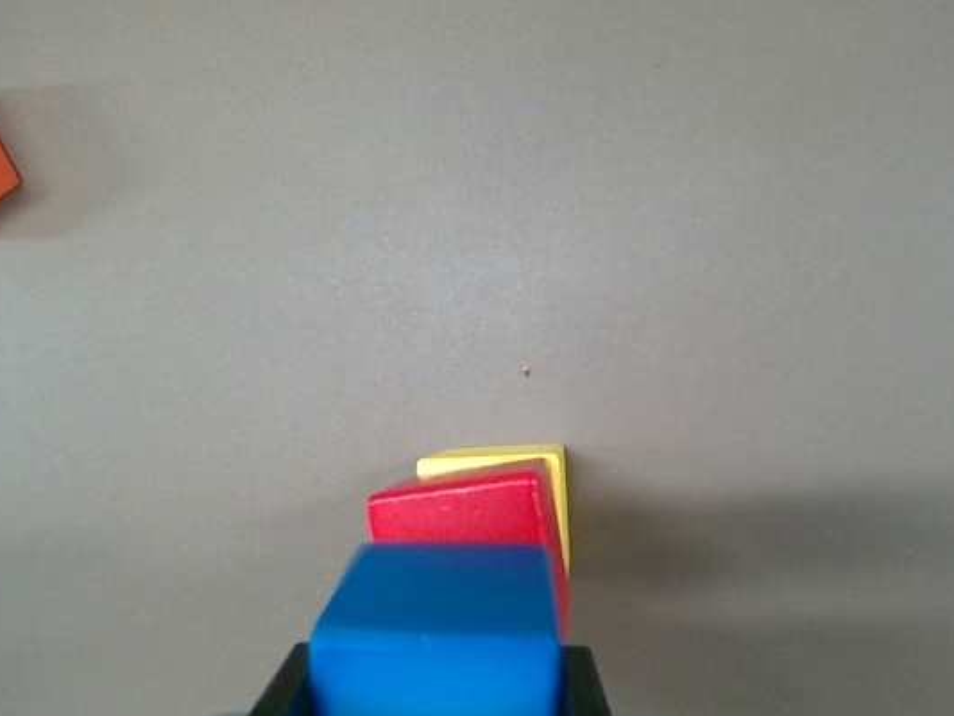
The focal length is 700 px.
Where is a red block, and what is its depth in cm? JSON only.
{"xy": [498, 502], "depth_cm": 18.4}
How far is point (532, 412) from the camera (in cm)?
28.1
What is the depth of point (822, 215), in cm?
26.3
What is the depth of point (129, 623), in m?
0.311
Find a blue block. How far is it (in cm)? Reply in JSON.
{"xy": [435, 645], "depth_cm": 13.4}
